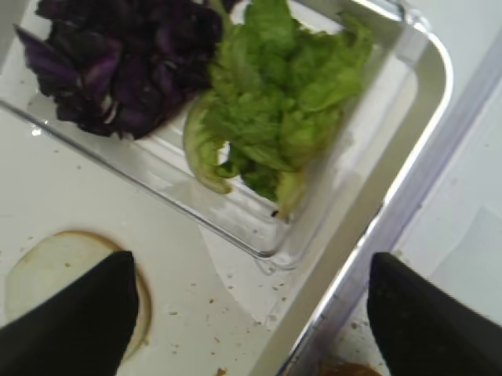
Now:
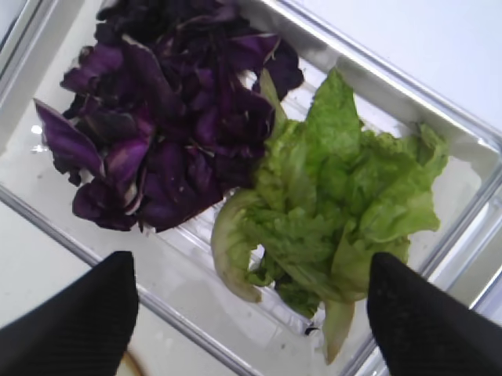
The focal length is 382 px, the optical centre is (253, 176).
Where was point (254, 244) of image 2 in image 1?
[220, 142]
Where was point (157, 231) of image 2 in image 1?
[134, 138]
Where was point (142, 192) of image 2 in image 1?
[116, 100]
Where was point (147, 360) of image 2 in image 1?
[140, 255]
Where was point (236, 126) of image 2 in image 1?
[189, 30]
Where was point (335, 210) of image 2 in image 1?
[279, 93]
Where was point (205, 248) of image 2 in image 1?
[180, 154]
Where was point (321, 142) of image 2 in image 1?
[260, 35]
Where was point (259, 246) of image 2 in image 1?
[225, 145]
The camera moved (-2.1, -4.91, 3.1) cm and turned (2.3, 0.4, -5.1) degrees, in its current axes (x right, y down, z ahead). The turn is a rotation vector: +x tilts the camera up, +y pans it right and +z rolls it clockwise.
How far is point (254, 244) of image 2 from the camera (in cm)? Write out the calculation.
Same point in image 1: (220, 142)
Lens distortion: small
Without the rotation = (220, 142) rotated by (-2.3, -0.4, 5.1) degrees = (220, 154)
Disparity in y = 154 − 244 = -90 px
Pixels from centre = 154 − 176 = -22 px
Depth = (focal length × move down − pixels from centre × move ahead) / disparity = (382 × (-4.91) − (-22) × 3.1) / (-90) = (-1875.62 − (-68.2)) / (-90) = -1807.42 / (-90) = 20.1 cm
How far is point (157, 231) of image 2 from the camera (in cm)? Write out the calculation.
Same point in image 1: (134, 138)
Lens distortion: small
Without the rotation = (134, 138) rotated by (-2.3, -0.4, 5.1) degrees = (135, 143)
Disparity in y = 143 − 231 = -88 px
Pixels from centre = 143 − 176 = -33 px
Depth = (focal length × move down − pixels from centre × move ahead) / disparity = (382 × (-4.91) − (-33) × 3.1) / (-88) = (-1875.62 − (-102.3)) / (-88) = -1773.32 / (-88) = 20.2 cm
